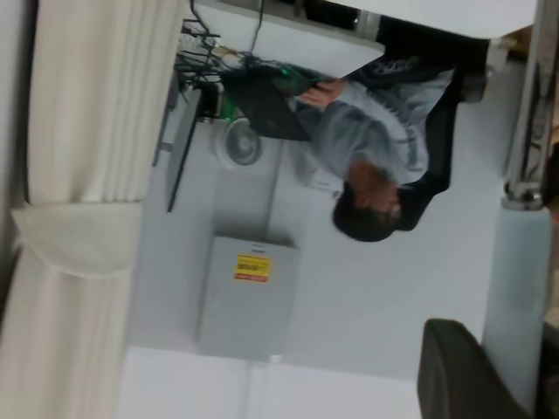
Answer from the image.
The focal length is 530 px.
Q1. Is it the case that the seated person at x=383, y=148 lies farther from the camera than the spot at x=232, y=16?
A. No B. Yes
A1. B

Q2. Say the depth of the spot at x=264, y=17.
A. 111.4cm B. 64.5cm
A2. A

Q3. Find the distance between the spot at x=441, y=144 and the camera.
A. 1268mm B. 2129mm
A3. B

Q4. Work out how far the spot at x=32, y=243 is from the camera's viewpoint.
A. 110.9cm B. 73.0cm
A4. B

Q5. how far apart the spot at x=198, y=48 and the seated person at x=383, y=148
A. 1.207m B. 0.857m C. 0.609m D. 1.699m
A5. B

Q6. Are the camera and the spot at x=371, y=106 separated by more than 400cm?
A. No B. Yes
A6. A

